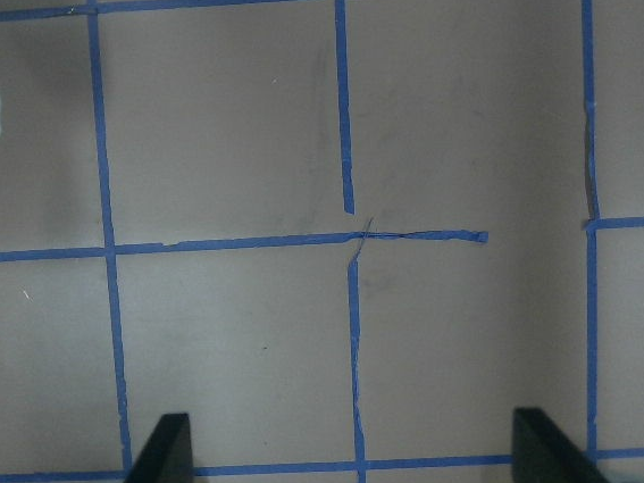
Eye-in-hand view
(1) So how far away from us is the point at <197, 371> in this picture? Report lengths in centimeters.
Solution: ~54 cm
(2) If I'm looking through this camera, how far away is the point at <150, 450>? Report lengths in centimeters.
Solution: ~12 cm
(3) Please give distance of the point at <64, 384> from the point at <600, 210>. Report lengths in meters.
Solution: ~0.57 m
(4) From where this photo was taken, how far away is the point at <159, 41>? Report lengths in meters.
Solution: ~0.51 m
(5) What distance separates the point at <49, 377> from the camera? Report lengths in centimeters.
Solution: ~54 cm
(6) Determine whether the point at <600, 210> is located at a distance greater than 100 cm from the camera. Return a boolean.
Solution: false
